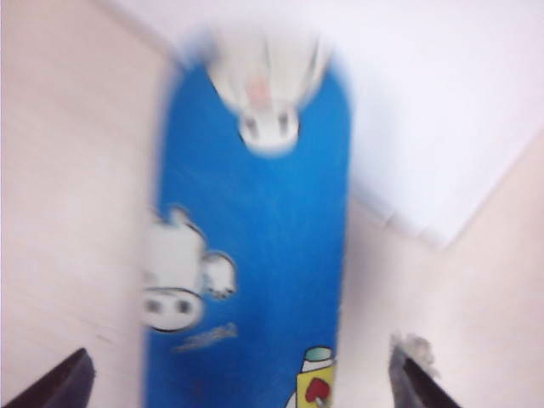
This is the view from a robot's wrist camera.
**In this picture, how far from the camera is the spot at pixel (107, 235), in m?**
0.152

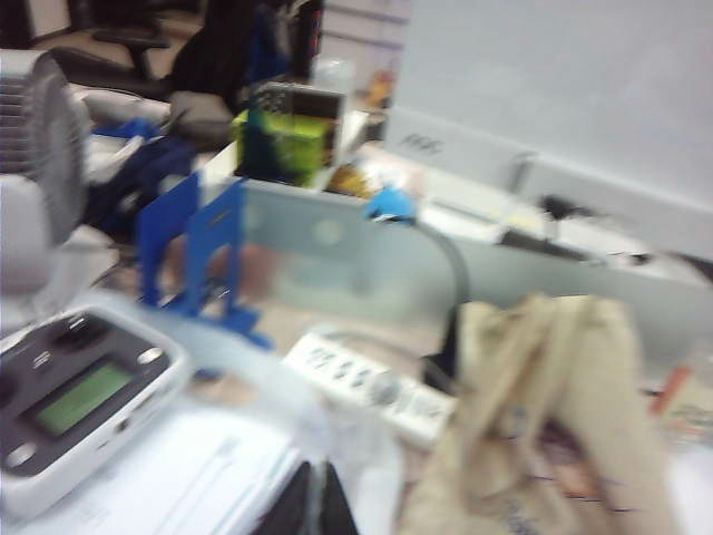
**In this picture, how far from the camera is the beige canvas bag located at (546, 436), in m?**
0.518

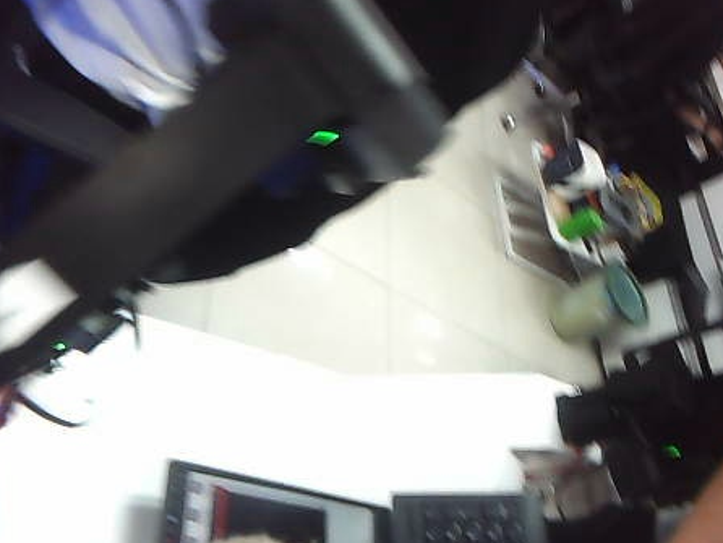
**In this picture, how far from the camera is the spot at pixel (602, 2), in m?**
1.681

